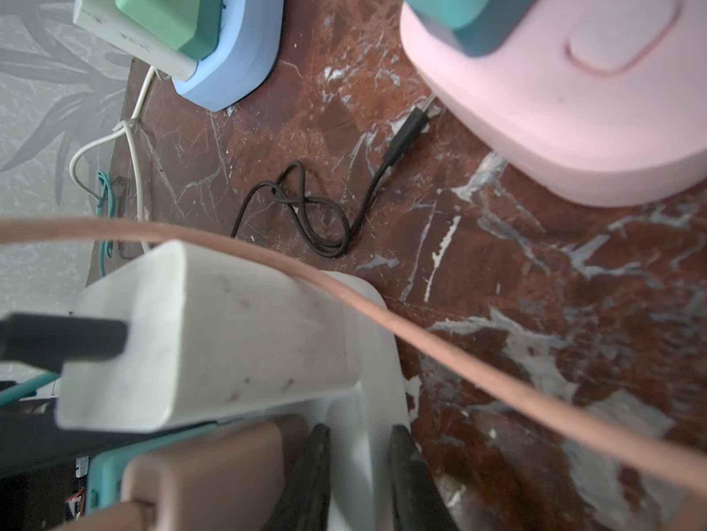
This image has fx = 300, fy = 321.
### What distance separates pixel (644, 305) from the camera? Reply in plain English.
The z-distance from the camera to pixel (644, 305) is 7.6cm.

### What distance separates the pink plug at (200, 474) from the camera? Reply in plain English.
The z-distance from the camera to the pink plug at (200, 474) is 7.4cm.

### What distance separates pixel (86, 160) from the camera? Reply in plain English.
The z-distance from the camera to pixel (86, 160) is 52.4cm.

